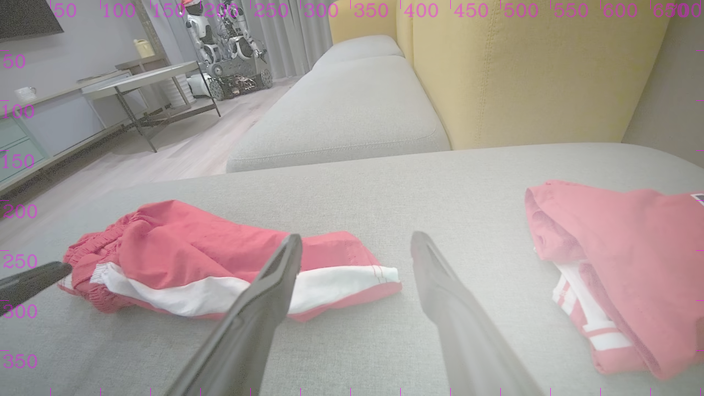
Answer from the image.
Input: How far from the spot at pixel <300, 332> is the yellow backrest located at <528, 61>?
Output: Approximately 20.6 in
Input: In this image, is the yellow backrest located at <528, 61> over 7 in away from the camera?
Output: Yes
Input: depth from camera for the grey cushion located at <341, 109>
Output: Approximately 28.3 in
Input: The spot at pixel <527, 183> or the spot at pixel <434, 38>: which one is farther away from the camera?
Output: The spot at pixel <434, 38>
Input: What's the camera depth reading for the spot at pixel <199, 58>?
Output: Approximately 127.1 in
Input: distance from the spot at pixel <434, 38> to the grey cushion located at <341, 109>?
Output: Approximately 14.1 in
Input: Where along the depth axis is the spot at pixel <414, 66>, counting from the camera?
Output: Approximately 48.9 in
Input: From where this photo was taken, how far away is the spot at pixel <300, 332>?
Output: Approximately 8.6 in
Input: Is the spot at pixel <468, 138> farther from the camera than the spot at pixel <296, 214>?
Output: Yes
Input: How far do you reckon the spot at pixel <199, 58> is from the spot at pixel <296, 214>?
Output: Approximately 154.6 in
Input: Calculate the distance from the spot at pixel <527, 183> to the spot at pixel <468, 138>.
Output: Approximately 10.4 in
